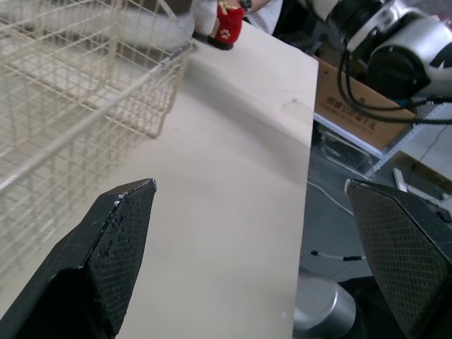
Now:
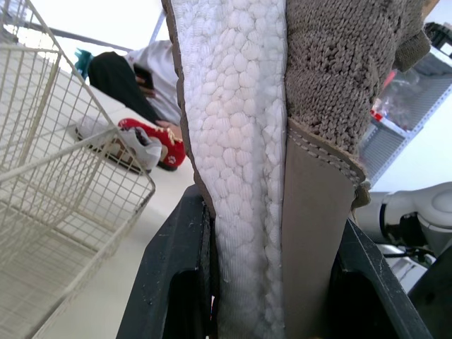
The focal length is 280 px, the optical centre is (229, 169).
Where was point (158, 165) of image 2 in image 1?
[209, 43]
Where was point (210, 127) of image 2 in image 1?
out of view
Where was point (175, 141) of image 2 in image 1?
[227, 9]
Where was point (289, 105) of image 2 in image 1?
out of view
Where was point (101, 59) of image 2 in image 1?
out of view
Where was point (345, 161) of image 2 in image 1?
out of view
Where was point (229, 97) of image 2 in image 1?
out of view
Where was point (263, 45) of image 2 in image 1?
out of view
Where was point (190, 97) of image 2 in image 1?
out of view
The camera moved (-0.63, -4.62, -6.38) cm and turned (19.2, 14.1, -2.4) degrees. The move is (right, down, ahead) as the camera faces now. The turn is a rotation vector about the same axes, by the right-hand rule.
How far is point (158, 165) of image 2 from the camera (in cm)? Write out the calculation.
Same point in image 1: (209, 43)
Lens distortion: small
With the camera's turn undone = (209, 43) rotated by (-19.2, -14.1, 2.4) degrees = (145, 140)
Disparity in y = 140 - 165 = -25 px
Pixels from centre = 140 - 169 = -29 px
Depth = (focal length × move down - pixels from centre × move ahead) / disparity = (280 × (-4.62) - (-29) × (-6.38)) / (-25) = (-1293.6 - 185.02) / (-25) = -1478.62 / (-25) = 59.1 cm
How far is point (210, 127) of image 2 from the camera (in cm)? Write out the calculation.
Same point in image 1: out of view, so can't triangulate
Depth ≈ 6.5 cm
